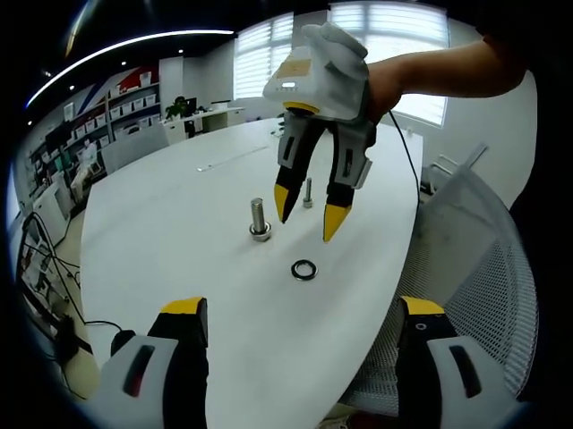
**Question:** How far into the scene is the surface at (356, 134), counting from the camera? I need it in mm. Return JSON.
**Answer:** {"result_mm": 152}

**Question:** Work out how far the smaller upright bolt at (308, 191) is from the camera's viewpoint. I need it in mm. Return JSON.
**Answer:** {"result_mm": 364}

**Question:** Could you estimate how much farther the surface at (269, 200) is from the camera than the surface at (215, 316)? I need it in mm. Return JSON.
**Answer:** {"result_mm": 206}

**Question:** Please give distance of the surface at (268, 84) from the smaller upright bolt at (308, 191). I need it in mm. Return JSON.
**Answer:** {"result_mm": 259}

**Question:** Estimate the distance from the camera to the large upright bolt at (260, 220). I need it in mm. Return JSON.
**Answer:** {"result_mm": 278}

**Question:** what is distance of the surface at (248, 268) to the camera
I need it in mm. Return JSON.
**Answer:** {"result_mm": 254}

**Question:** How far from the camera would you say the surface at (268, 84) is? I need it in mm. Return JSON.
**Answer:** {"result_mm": 114}

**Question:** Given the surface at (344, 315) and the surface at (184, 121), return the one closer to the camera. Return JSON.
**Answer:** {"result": "surface at (344, 315)"}

